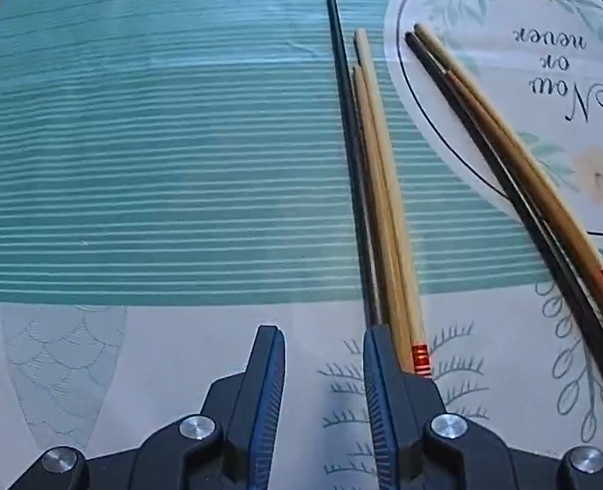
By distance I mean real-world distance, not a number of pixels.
The direct distance between the point at <212, 457> and the point at <302, 279> works out to 10 cm.
The distance between the lens and the point at <314, 86> is 20 cm.
In this image, the depth of the point at <112, 18> is roughly 21 cm.
A straight line from the point at <112, 18> to the point at <595, 397> would be 29 cm long.
Out of the point at <302, 279> and the point at <212, 457>, the one further from the camera is the point at <302, 279>.
Between the point at <221, 288> and the point at <345, 44>, the distance is 13 cm.
